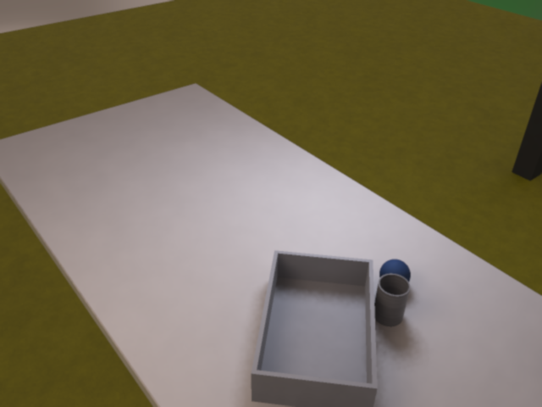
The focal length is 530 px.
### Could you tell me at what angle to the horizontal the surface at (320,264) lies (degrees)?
90

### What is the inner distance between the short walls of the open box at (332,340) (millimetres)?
254

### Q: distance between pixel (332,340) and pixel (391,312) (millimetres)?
111

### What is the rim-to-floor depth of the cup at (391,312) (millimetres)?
73

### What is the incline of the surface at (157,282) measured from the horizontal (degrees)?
0

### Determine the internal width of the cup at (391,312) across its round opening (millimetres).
49

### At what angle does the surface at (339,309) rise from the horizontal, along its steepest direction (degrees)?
0

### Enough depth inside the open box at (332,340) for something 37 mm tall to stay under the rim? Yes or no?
yes

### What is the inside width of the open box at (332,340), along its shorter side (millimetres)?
164

